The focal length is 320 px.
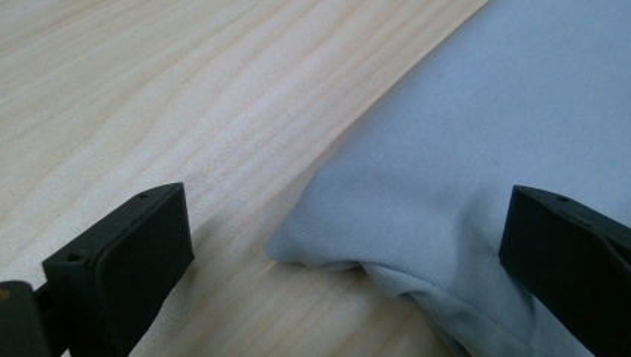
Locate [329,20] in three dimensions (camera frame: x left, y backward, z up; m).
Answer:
(-0.006, -0.142, 0.070)

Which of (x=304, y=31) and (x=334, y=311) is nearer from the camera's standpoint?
(x=334, y=311)

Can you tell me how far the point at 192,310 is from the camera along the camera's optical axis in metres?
0.09

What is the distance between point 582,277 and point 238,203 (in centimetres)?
9.1

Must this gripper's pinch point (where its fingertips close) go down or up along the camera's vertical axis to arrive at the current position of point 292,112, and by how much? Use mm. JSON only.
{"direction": "up", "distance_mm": 33}

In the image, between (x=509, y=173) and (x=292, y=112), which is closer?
(x=509, y=173)

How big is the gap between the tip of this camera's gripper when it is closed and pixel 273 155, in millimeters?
29

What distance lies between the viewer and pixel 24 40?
12.3 centimetres

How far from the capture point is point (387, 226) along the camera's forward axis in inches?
3.44

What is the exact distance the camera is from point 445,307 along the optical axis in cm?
8.2

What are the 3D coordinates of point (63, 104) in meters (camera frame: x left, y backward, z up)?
(0.090, -0.114, 0.026)

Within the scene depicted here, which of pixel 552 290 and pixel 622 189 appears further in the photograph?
pixel 622 189

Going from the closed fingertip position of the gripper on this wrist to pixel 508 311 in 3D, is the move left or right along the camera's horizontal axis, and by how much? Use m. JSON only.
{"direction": "right", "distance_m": 0.040}

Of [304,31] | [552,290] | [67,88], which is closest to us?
[552,290]

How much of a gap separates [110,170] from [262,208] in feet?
0.17

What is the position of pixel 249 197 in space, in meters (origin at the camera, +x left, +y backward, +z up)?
(0.022, -0.108, -0.006)

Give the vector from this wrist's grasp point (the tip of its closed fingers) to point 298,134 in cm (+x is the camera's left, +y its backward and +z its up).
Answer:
(1.6, -0.5, 2.4)

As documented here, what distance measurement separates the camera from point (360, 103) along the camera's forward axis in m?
0.13

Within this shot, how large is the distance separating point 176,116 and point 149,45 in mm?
36

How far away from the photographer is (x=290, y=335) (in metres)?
0.09

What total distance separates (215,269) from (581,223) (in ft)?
0.31

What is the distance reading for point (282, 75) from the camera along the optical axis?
5.05 inches

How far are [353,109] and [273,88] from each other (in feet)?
0.11

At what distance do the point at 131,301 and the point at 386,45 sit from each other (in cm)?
13.1

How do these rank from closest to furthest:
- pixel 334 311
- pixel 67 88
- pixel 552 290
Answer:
pixel 552 290 < pixel 334 311 < pixel 67 88

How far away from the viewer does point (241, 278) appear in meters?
0.10

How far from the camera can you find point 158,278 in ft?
0.24
